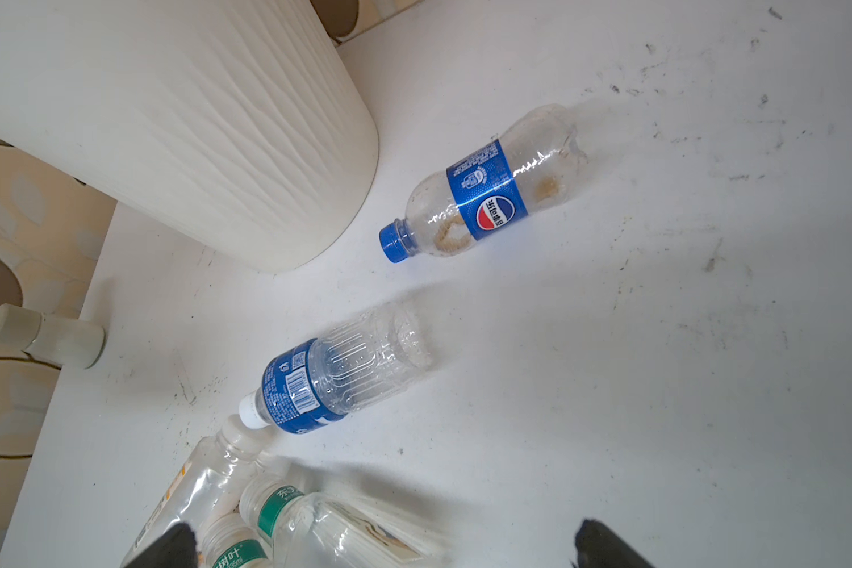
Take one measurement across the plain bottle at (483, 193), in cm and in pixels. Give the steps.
True span ~ 5.3 cm
Opposite edges: (461, 159), (503, 225)
Span in pixels = sqrt((503 - 461)**2 + (225 - 159)**2) = 78 px
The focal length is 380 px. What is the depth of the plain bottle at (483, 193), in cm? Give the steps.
Depth = focal length * true span / span in pixels = 380 * 5.3 / 78 = 25.8 cm
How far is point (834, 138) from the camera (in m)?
0.223
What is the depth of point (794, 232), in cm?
21.9
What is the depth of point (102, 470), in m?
0.468
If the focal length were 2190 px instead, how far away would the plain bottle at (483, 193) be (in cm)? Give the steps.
Depth = focal length * true span / span in pixels = 2190 * 5.3 / 78 = 148.8 cm
